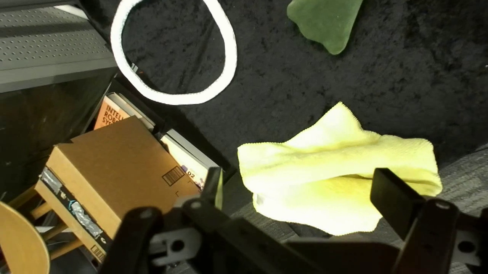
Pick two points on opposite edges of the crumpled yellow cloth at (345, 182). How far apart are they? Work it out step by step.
Actual size ≈ 12.9 cm
Edges: (318, 120), (367, 231)
Size in pixels = √((367 - 318)² + (231 - 120)²) = 121 px
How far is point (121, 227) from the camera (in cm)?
9.9
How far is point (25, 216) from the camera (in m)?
0.988
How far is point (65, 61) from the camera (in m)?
1.123
